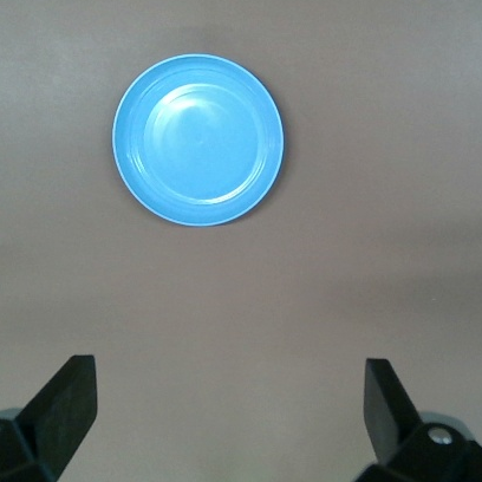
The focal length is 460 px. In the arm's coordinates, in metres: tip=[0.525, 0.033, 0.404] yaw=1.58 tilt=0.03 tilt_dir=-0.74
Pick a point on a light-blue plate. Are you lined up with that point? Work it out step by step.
Light-blue plate: pixel (197, 129)
Going straight down, the gripper lands at: (260, 204)
Error right in the picture ≈ -0.073 m
Error up in the picture ≈ 0.092 m
Picture right, in the arm's axes = (cos(yaw), sin(yaw)) = (cos(1.58), sin(1.58)) = (-0.009, 1.000)
Picture up, in the arm's axes = (-sin(yaw), cos(yaw)) = (-1.000, -0.009)
Move = error right × picture right + error up × picture up = -0.073 × (-0.009, 1.000) + 0.092 × (-1.000, -0.009) = (-0.091, -0.074) m
Target = tip + move = (0.525, 0.033) + (-0.091, -0.074) = (0.434, -0.041) m
Length of the move = √((-0.091)² + (-0.074)²) = 0.117 m
Lined up (within 0.02 m)? 0.117 ≥ 0.02, so no
